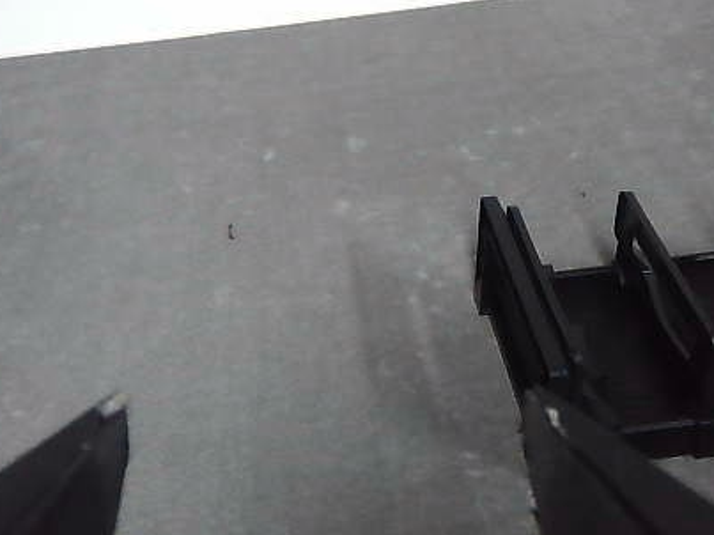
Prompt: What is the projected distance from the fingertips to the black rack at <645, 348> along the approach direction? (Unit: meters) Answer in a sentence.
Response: Projected onto the approach axis, the distance from the fingertips to the black rack at <645, 348> comes to 0.269 m.

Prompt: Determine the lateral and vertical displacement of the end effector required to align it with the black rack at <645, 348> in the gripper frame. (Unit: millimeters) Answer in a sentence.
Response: The alignment correction needed for the black rack at <645, 348> in the gripper frame is 166 mm to the right and 138 mm down.

